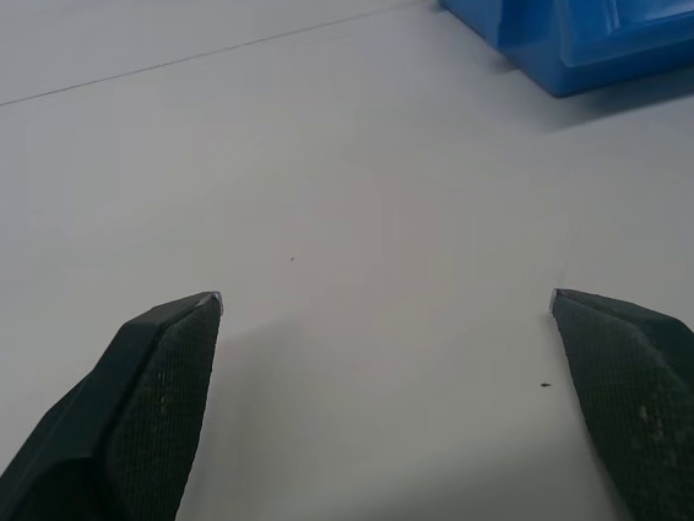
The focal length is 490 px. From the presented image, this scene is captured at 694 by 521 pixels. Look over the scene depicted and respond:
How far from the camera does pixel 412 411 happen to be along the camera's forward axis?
100mm

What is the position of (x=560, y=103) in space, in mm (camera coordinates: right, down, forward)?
(78, -57, 175)

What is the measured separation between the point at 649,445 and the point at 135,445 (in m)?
0.07

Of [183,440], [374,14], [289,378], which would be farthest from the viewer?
[374,14]

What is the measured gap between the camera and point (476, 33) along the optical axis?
0.758 ft

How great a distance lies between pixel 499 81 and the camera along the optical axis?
0.20m

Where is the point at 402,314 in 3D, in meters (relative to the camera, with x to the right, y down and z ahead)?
(0.014, 0.013, 0.118)

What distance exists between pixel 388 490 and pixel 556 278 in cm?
6.4

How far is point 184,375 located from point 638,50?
0.16 metres

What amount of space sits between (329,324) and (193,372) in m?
0.04

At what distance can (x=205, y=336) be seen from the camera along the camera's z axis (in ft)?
0.30

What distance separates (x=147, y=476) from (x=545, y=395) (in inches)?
2.96

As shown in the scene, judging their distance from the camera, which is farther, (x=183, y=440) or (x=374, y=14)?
(x=374, y=14)

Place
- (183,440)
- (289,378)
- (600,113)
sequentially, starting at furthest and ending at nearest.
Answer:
1. (600,113)
2. (289,378)
3. (183,440)

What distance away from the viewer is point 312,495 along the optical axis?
9.1 cm

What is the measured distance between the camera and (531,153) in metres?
0.16

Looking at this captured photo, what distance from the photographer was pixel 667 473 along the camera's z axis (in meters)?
0.07

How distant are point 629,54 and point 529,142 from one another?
40mm

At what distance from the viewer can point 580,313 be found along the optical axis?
88 mm

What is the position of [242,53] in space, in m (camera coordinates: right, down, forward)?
(-0.057, -0.112, 0.261)

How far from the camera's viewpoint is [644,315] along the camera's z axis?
0.250ft

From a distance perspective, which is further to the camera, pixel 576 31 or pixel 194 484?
pixel 576 31

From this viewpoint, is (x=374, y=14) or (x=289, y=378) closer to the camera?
(x=289, y=378)
